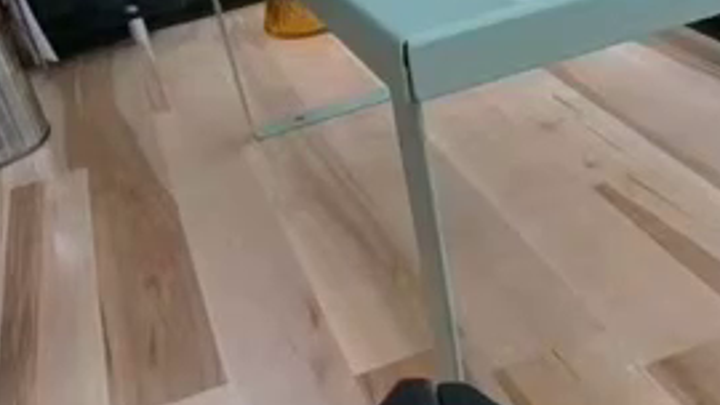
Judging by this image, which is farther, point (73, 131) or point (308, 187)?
point (73, 131)

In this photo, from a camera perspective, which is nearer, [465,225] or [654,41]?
[465,225]

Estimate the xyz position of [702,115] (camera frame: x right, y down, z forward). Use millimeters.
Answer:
(169, -42, 427)

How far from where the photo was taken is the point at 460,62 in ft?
0.515

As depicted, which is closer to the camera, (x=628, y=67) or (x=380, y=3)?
(x=380, y=3)

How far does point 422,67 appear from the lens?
6.12 inches

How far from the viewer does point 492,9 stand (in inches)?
6.35

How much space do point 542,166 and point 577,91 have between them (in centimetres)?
8.1

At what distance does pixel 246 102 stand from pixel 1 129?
147 mm

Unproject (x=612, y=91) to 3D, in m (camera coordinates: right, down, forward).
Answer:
(0.135, -0.059, 0.466)

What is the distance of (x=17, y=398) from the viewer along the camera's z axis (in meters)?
0.331

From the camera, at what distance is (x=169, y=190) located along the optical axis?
45.9 cm

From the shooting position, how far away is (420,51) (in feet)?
0.507

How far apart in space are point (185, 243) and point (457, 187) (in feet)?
0.430

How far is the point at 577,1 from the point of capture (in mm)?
160

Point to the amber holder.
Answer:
(294, 11)

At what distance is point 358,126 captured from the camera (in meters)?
0.482

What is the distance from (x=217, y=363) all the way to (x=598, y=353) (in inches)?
5.56
